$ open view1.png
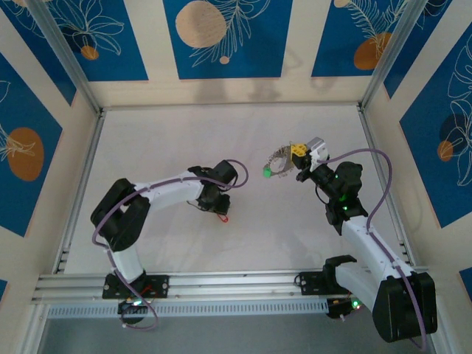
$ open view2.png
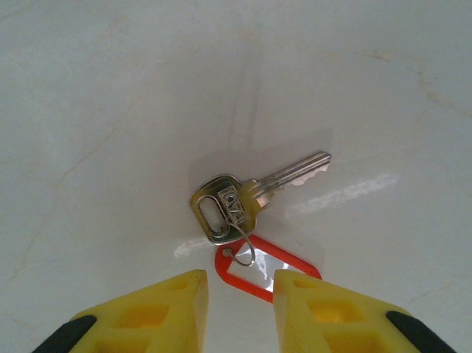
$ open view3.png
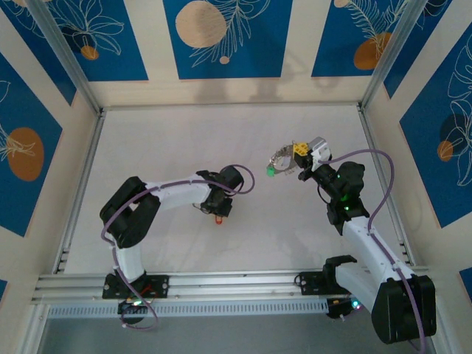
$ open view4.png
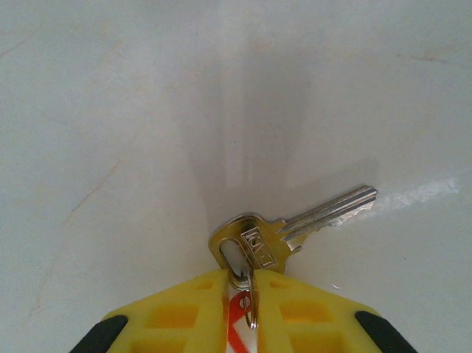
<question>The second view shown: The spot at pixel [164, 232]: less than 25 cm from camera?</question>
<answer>yep</answer>
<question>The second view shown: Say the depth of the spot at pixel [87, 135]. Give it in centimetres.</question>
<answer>approximately 9.6 cm</answer>
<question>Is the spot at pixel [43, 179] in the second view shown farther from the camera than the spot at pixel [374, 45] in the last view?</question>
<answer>yep</answer>
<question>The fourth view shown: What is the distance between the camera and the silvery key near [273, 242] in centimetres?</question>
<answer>approximately 9.0 cm</answer>
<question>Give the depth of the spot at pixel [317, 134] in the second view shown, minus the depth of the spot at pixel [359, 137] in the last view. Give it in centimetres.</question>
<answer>2.1 cm</answer>
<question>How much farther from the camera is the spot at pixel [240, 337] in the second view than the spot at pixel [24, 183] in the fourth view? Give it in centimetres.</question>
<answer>3.8 cm</answer>
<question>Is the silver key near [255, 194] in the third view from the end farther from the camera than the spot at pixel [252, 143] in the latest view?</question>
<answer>yep</answer>
